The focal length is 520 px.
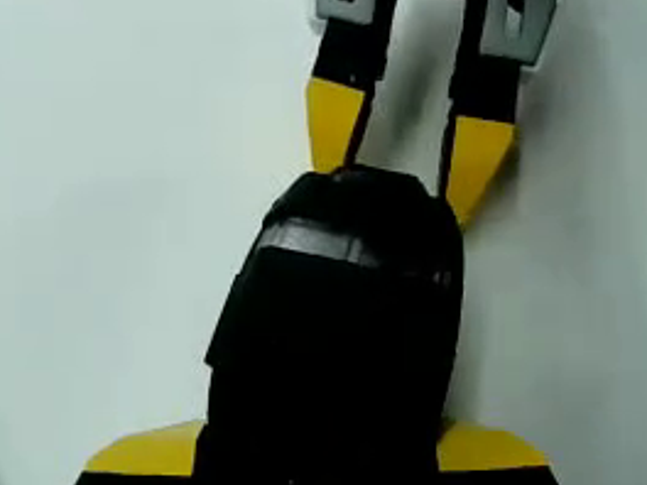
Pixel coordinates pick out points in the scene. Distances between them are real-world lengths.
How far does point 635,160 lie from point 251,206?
0.175m

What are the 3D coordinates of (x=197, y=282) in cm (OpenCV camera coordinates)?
(-4.6, 1.5, 18.7)

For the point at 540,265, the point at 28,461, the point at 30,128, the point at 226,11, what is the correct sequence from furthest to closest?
the point at 226,11, the point at 30,128, the point at 540,265, the point at 28,461

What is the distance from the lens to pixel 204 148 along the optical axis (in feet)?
0.709

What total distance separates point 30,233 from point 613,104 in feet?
0.917

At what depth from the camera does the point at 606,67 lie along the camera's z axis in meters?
0.238

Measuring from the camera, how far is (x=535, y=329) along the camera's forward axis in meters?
0.175

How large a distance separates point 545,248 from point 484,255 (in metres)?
0.026

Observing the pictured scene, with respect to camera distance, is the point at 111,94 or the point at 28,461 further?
the point at 111,94

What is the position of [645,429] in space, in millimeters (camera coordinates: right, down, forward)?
(113, 72, 153)

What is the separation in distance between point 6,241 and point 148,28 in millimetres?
140

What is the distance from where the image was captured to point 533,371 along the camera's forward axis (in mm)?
167

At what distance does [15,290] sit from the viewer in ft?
0.606

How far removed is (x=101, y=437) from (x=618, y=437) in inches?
6.97

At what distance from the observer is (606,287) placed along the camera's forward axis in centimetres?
18.0

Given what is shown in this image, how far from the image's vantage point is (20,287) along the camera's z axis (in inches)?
7.30

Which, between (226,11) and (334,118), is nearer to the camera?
(334,118)

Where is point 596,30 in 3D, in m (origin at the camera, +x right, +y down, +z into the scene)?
(0.159, -0.119, 0.253)

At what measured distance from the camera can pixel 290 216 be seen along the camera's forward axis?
10.7cm

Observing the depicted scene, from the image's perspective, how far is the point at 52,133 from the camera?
0.224m

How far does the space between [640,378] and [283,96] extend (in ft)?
0.629

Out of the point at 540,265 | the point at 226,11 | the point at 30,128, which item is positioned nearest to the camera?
the point at 540,265

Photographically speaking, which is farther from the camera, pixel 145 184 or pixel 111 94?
pixel 111 94
